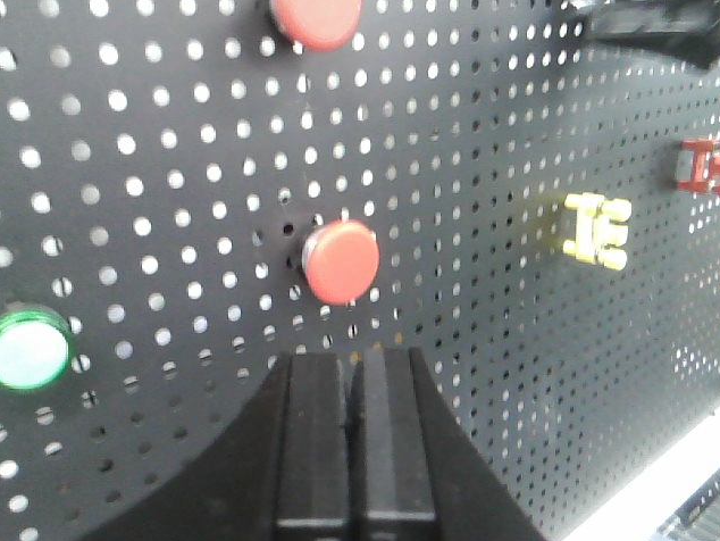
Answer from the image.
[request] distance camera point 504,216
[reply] 34.6 cm
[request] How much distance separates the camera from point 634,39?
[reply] 32.2 cm
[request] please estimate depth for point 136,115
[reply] 20.4 cm
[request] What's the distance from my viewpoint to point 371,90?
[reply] 26.4 cm
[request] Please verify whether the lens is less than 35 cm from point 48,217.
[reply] yes
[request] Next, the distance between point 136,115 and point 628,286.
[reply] 40.4 cm
